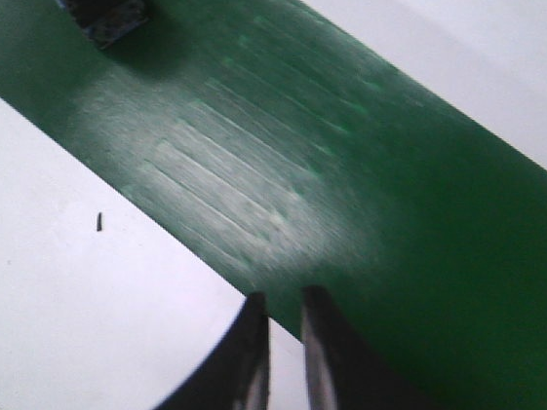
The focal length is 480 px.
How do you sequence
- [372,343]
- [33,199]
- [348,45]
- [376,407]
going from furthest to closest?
[33,199]
[348,45]
[372,343]
[376,407]

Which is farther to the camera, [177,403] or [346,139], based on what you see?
[346,139]

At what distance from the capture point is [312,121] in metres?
0.255

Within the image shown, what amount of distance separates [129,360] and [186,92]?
6.92 inches

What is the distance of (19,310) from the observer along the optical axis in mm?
324

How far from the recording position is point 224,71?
263mm

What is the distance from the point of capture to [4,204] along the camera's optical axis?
33.6cm

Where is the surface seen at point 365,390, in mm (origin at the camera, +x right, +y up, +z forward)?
(14, -28, 72)

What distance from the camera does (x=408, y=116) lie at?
25.2 centimetres

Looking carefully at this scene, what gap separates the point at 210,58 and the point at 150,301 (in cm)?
16.1

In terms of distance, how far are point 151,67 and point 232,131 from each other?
59 millimetres

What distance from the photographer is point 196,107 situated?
0.261 meters

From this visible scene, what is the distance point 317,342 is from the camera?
10.3 cm

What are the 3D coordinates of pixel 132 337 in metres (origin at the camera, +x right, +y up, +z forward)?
(-0.092, -0.086, 0.316)

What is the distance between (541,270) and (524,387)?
0.057m

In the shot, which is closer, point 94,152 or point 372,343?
point 372,343

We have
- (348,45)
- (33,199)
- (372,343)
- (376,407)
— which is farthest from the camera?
(33,199)

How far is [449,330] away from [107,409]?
0.216 meters

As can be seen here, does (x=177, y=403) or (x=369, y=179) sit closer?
(x=177, y=403)

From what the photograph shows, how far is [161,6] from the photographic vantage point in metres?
0.272

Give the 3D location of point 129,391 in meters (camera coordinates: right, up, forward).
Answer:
(-0.092, -0.119, 0.311)

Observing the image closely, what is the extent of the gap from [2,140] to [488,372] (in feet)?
1.111

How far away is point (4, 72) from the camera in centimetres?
27.2
